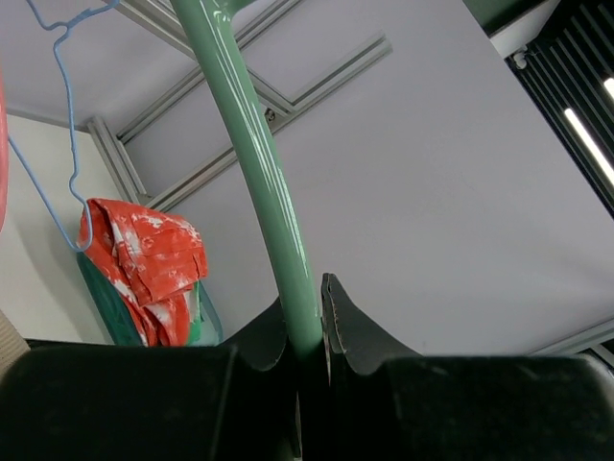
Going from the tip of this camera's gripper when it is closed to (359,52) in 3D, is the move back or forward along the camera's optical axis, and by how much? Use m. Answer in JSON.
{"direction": "forward", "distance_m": 0.602}

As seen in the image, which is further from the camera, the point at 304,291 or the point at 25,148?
the point at 25,148

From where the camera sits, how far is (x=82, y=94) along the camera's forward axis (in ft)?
2.931

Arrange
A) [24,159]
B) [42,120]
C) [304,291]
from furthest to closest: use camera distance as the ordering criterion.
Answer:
1. [42,120]
2. [24,159]
3. [304,291]

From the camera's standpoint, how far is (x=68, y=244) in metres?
0.717

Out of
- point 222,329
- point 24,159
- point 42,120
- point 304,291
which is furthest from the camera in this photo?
point 222,329

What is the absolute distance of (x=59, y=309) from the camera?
66.0cm

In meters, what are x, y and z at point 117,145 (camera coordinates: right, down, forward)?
(-0.520, -0.229, 0.994)

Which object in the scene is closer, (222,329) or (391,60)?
(391,60)

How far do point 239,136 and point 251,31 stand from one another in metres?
1.039

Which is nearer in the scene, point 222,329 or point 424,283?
point 424,283

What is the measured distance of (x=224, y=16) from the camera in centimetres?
7.5

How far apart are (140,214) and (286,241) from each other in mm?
745

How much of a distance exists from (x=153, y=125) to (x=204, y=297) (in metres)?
0.541

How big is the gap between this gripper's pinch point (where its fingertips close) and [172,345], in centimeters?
63.0

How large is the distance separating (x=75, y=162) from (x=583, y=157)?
349.4 cm

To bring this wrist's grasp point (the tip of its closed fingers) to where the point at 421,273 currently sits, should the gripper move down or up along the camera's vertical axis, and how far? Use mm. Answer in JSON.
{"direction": "down", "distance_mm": 79}

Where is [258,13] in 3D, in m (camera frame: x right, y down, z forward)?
(-0.138, -0.562, 0.963)

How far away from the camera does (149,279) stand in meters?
0.692

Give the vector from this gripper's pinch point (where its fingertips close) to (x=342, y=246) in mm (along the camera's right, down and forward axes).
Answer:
(73, 18, 777)

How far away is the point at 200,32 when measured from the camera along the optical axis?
72 mm

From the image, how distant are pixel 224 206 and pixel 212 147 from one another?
0.165m

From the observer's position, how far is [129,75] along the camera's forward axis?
0.917 m

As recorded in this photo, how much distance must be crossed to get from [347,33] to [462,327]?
75.0 cm

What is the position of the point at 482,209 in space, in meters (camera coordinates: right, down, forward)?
(0.378, -0.047, 0.829)

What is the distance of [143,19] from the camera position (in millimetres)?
404

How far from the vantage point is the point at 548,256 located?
2.599ft
